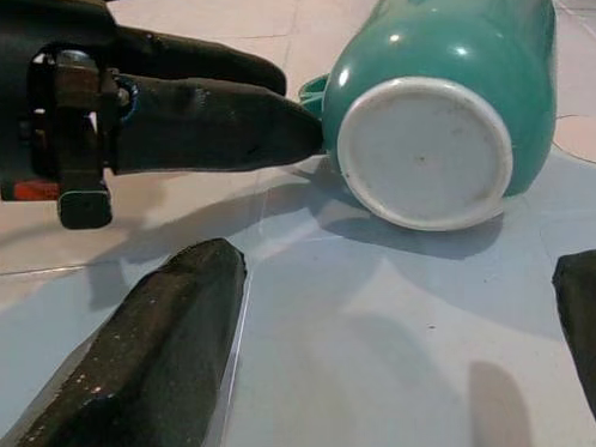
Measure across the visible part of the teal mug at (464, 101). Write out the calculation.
True size ≈ 7.2 cm
Opposite edges: (369, 19), (540, 167)
Size in the image = √((540 - 369)² + (167 - 19)²) = 226 px
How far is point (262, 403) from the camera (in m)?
0.132
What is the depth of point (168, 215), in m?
0.188
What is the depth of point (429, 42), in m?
0.134
